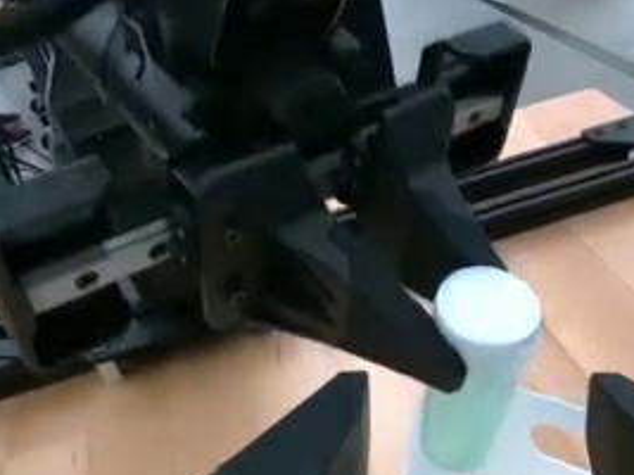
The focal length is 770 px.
> How far from the camera would you say the spot at pixel <335, 43> is? (Unit: cm)
The spot at pixel <335, 43> sits about 24.2 centimetres away.
> How far from the camera would you say the spot at pixel <248, 160> is? (Unit: cm)
The spot at pixel <248, 160> sits about 20.4 centimetres away.
> How far from the camera would you say the spot at pixel <578, 67> is? (Unit: cm)
The spot at pixel <578, 67> sits about 292.1 centimetres away.
> How far from the camera would you say the spot at pixel <578, 39> is? (Unit: cm)
The spot at pixel <578, 39> sits about 319.8 centimetres away.
